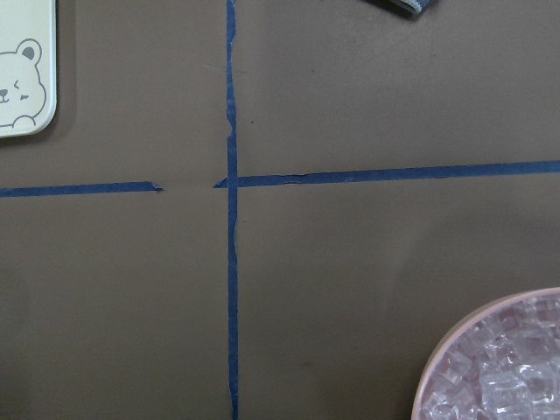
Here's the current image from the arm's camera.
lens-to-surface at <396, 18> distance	36.7cm
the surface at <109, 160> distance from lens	42.3cm
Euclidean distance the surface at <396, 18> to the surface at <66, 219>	38.6cm
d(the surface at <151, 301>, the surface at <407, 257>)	25.2cm
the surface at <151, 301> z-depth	40.7cm
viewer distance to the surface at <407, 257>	35.7cm
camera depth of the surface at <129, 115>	42.0cm
